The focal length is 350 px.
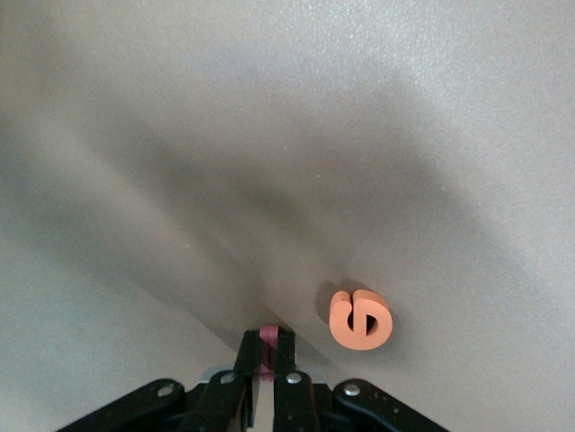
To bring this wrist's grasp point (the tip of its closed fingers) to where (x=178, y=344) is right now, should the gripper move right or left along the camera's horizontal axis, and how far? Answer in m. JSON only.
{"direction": "left", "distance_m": 0.043}

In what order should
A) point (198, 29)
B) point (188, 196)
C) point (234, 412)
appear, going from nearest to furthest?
point (234, 412) → point (198, 29) → point (188, 196)

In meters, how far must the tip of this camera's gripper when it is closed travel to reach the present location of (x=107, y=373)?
0.09

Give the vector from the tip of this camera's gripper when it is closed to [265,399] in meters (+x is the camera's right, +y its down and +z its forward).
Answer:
(-0.002, 0.026, 0.007)

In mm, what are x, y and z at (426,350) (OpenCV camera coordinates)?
(59, 57, 150)

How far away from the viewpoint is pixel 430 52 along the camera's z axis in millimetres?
112

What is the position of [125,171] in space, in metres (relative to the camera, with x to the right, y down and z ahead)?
(-0.066, -0.019, 0.138)

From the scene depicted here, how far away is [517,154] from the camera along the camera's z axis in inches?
4.68

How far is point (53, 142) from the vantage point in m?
0.14

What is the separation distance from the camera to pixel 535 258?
13.1 centimetres

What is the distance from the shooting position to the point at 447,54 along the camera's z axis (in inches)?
4.38

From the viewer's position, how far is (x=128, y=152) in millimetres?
135

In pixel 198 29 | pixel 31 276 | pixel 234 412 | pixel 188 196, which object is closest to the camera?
pixel 234 412

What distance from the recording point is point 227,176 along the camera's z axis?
0.438 ft

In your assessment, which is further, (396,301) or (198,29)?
(396,301)

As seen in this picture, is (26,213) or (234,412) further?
(26,213)

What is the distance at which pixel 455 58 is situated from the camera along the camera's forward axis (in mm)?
111

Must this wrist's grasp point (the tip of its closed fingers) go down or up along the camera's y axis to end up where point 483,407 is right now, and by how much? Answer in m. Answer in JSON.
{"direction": "down", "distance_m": 0.023}

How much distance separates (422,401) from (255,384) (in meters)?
0.08

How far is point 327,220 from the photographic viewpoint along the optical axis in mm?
135

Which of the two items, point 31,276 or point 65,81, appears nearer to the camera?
point 65,81

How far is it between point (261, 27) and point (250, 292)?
101 mm

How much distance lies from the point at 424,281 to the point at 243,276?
0.244ft

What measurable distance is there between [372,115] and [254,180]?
0.05 metres

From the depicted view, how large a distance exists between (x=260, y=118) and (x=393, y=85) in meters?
0.05

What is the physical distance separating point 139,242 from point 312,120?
0.290ft

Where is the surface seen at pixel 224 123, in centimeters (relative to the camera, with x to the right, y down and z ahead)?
(-2.4, -3.5, 12.7)
